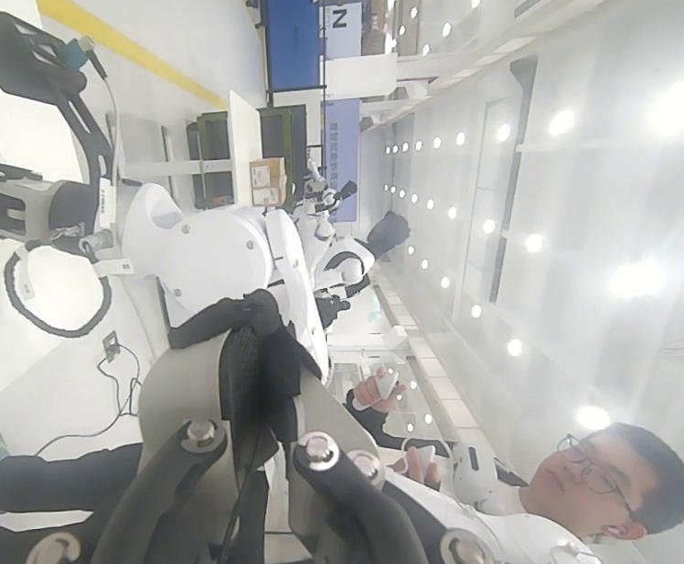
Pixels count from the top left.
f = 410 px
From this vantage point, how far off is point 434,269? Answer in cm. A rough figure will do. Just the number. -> 718
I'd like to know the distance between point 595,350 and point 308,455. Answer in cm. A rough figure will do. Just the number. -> 534
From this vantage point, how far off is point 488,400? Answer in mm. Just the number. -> 5899
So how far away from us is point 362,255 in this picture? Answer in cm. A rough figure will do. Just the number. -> 228
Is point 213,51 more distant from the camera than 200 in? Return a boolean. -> false
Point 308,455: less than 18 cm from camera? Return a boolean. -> true
